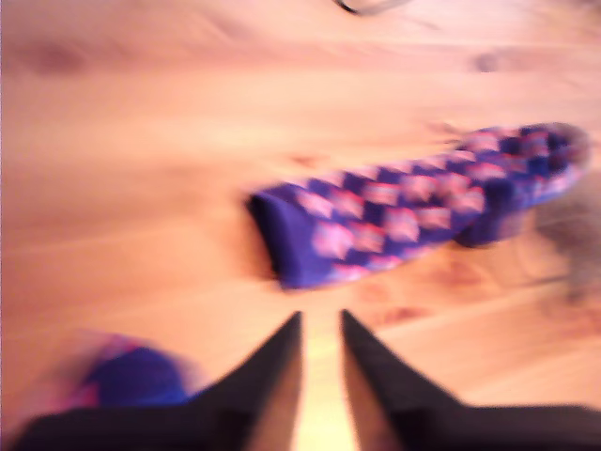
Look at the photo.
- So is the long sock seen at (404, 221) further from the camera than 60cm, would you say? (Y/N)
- N
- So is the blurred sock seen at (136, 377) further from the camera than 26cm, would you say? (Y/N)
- N
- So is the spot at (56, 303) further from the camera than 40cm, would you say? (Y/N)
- N
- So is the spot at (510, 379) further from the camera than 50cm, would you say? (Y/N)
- N
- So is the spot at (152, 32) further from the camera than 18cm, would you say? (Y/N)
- Y
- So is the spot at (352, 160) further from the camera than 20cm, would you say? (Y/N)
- Y
